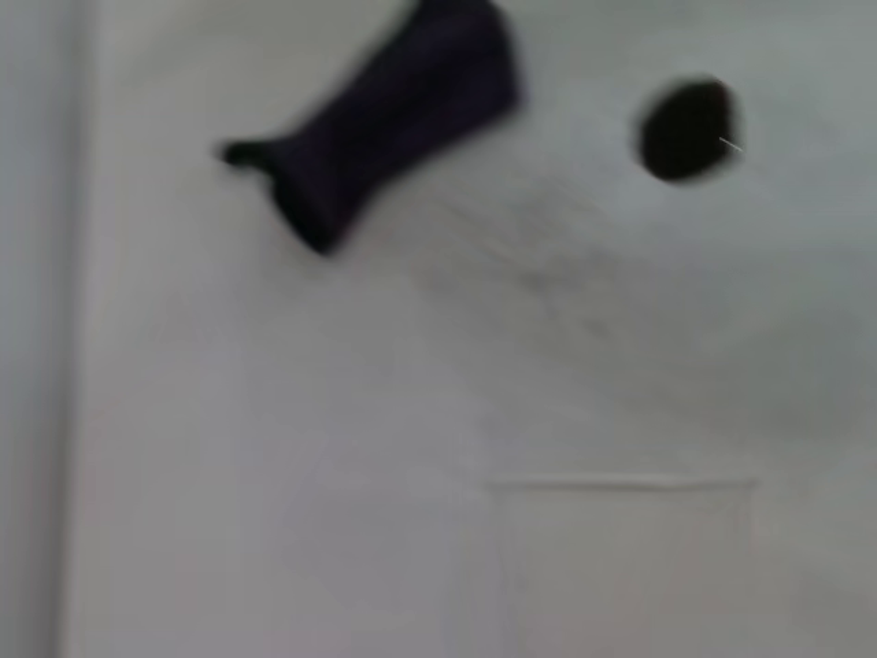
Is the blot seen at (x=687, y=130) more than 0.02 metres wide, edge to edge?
Yes
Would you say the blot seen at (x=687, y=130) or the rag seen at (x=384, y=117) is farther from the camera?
rag
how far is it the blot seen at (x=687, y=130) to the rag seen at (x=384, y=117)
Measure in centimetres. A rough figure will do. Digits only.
12
